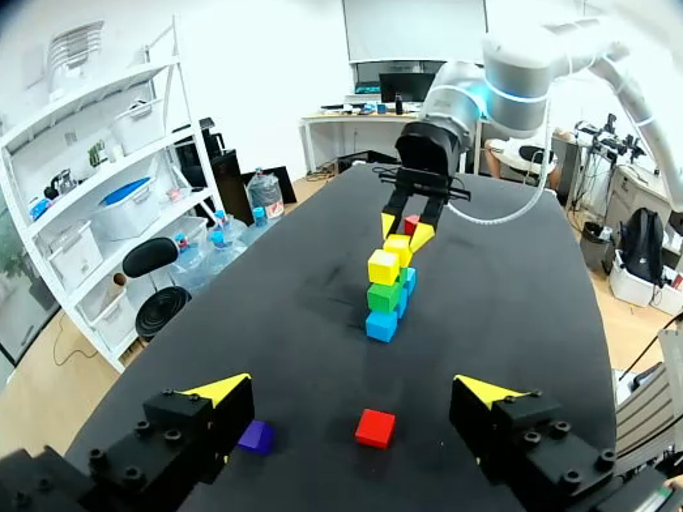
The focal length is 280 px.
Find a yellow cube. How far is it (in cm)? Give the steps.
Pixel: (383, 265)
Opposite edges: (383, 251), (383, 284)
Apparent size = 284 - 251 = 33 px
True size ≈ 3.9 cm
Distance = focal length · true size / apparent size = 280 · 3.9 / 33 = 33.1 cm
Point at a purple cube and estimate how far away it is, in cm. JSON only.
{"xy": [255, 439], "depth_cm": 22.5}
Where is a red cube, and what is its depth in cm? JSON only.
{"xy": [374, 430], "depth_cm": 22.8}
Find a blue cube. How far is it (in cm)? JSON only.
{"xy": [380, 325], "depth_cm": 32.6}
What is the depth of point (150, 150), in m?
1.042
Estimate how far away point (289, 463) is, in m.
0.230
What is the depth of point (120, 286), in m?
1.087
